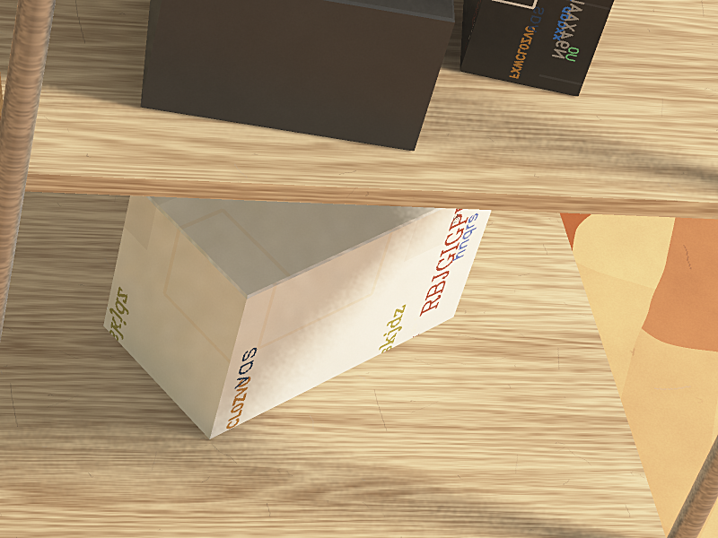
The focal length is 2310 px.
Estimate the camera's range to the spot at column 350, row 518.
Approximately 858 mm.
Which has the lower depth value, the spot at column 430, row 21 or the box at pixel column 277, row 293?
The spot at column 430, row 21.
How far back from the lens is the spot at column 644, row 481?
Approximately 904 mm.
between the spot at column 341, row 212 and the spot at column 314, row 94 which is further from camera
The spot at column 341, row 212.
